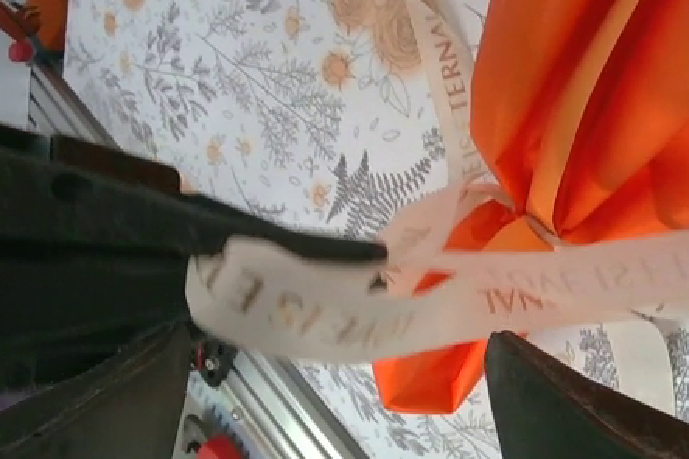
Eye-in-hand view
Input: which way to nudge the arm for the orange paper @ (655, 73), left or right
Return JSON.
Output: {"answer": "right"}
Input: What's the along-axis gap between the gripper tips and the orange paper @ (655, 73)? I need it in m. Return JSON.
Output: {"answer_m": 0.066}
